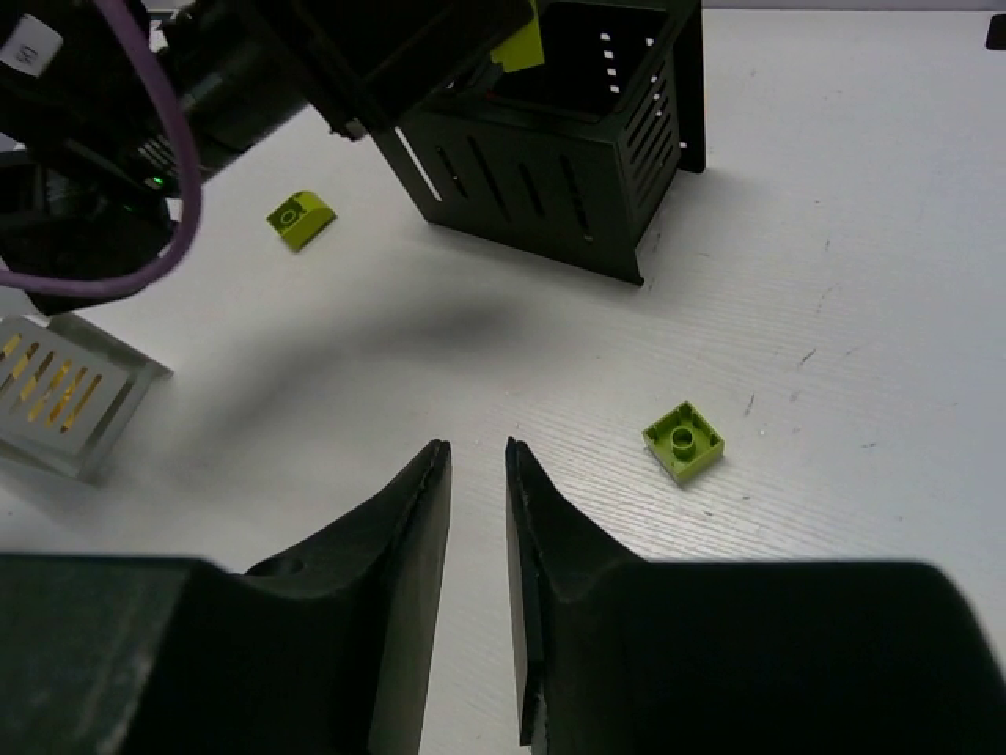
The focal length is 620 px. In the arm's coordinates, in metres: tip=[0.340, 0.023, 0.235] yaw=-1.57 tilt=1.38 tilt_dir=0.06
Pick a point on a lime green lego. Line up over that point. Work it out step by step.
Lime green lego: at (682, 441)
Spot straight below the gripper: (609, 599)
Offset right in the picture ≈ 0.049 m
Offset up in the picture ≈ 0.083 m
Picture right, in the arm's axes = (cos(yaw), sin(yaw)) = (cos(-1.57), sin(-1.57)) = (0.001, -1.000)
Picture up, in the arm's axes = (-sin(yaw), cos(yaw)) = (1.000, 0.001)
Move = offset right × picture right + offset up × picture up = 0.049 × (0.001, -1.000) + 0.083 × (1.000, 0.001) = (0.083, -0.049) m
Target = tip + move = (0.340, 0.023) + (0.083, -0.049) = (0.423, -0.026) m
Distance to move = √(0.083² + (-0.049)²) = 0.096 m
Lined up already (within 0.02 m)? 0.096 ≥ 0.02, so no
